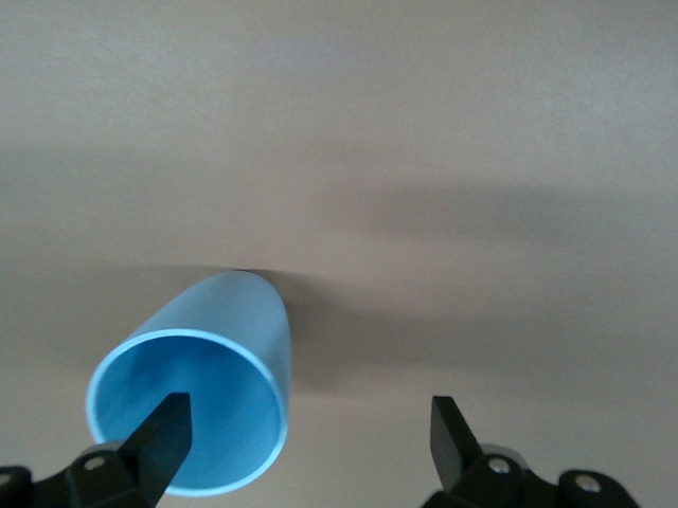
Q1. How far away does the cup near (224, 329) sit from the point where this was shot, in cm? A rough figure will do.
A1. 16

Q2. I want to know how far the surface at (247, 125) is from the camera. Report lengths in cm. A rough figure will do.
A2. 23

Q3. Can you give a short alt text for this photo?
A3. Blue cup by a black gripper's jaws

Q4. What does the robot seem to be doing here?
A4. Reaching for or grasping a cup

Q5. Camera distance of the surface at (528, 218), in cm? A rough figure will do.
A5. 24

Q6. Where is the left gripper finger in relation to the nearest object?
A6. The left finger is at the open mouth of the blue cup, overlapping it in the view.

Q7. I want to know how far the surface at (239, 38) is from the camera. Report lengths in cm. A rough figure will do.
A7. 21

